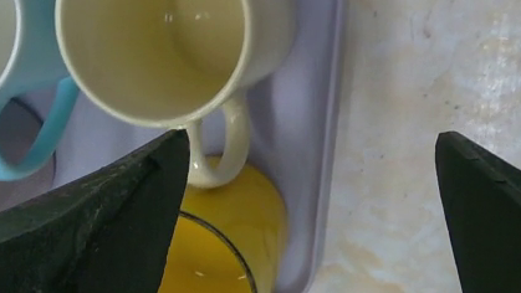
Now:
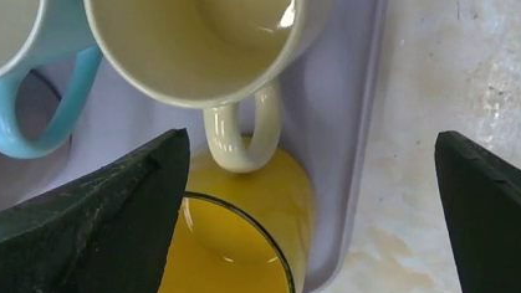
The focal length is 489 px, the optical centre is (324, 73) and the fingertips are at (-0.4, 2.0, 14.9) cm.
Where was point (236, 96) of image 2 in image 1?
[198, 114]
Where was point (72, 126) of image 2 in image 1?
[55, 147]
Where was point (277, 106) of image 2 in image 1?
[245, 125]
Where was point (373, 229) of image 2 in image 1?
[344, 242]
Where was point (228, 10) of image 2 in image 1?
[195, 40]
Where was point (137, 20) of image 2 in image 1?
[107, 49]
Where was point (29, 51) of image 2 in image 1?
[7, 80]
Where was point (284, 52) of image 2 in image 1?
[237, 70]
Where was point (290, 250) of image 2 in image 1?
[255, 262]
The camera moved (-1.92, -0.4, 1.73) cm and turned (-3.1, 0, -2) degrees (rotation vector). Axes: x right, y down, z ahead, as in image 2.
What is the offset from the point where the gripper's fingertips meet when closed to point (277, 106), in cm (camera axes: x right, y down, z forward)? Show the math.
Match in image 1: (245, 125)
Lens distortion: small
Without the rotation = (245, 125) rotated by (3.1, 0, 2) degrees = (244, 96)
Parallax in x = 244 − 277 = -33 px
Pixels from centre = 244 − 324 = -80 px
Depth = (focal length × move right − pixels from centre × move ahead) ÷ parallax = (489 × (-1.92) − (-80) × 1.73) ÷ (-33) = (-938.88 − (-138.4)) ÷ (-33) = -800.48 ÷ (-33) = 24.3 cm
Right of the camera = (x − centre x) × depth ÷ focal length = (277 − 324) × 24.3 ÷ 489 = -2.3 cm
Down from the camera = (y − centre y) × depth ÷ focal length = (106 − 73) × 24.3 ÷ 489 = 1.6 cm
From the fingertips = (right, down, depth) − fingertips = (-2.3, 1.6, 24.3) − (-0.4, 2.0, 14.9) = (-1.9, -0.4, 9.4) cm
Between the fingers? no
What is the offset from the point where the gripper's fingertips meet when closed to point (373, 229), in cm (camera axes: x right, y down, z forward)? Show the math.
Match in image 1: (344, 242)
Lens distortion: small
Without the rotation = (344, 242) rotated by (3.1, 0, 2) degrees = (338, 213)
Parallax in x = 338 − 373 = -35 px
Pixels from centre = 338 − 324 = 14 px
Depth = (focal length × move right − pixels from centre × move ahead) ÷ parallax = (489 × (-1.92) − 14 × 1.73) ÷ (-35) = (-938.88 − 24.22) ÷ (-35) = -963.1 ÷ (-35) = 27.5 cm
Right of the camera = (x − centre x) × depth ÷ focal length = (373 − 324) × 27.5 ÷ 489 = 2.8 cm
Down from the camera = (y − centre y) × depth ÷ focal length = (229 − 73) × 27.5 ÷ 489 = 8.8 cm
From the fingertips = (right, down, depth) − fingertips = (2.8, 8.8, 27.5) − (-0.4, 2.0, 14.9) = (3.2, 6.8, 12.6) cm
Between the fingers? no
